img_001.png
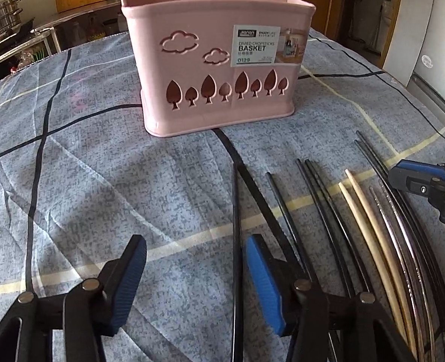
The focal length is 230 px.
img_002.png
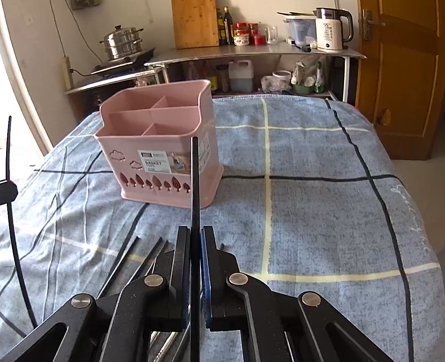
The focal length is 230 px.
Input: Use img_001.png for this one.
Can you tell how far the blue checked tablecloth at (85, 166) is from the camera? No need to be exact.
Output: Roughly 16 cm from the viewpoint.
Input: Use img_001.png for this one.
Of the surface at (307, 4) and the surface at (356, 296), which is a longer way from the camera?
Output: The farther one is the surface at (307, 4).
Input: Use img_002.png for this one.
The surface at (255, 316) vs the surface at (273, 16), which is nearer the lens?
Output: The surface at (255, 316) is closest.
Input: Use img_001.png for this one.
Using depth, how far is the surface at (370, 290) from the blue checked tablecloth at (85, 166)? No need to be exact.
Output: Best guess: 22 cm.
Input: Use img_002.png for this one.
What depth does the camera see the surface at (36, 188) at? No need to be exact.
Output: It's roughly 37 cm from the lens.
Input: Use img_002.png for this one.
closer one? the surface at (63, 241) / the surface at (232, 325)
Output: the surface at (232, 325)
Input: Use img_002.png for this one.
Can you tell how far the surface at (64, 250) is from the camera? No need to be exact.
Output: Looks like 26 cm.
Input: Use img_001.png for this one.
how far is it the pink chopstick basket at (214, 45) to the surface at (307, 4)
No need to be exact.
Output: 9 cm
